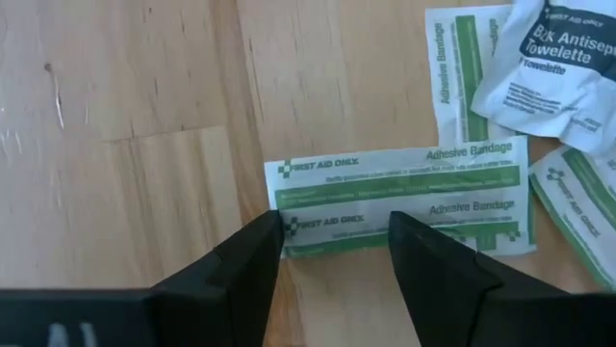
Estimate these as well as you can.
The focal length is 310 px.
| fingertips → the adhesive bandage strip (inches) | 1 |
